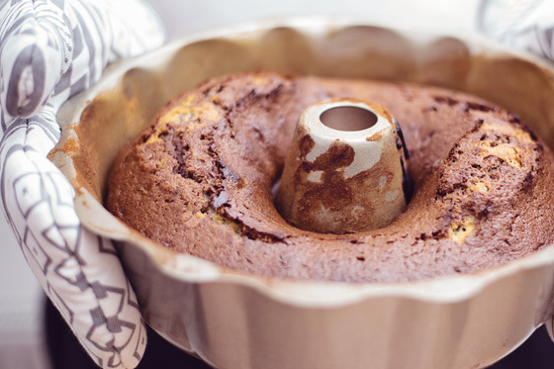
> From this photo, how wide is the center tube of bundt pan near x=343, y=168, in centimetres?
6.0 centimetres.
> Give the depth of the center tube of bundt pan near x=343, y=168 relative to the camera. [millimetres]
418 millimetres.
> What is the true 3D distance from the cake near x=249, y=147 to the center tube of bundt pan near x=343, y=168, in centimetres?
5.7 centimetres.
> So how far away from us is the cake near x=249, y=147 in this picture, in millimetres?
448 millimetres.
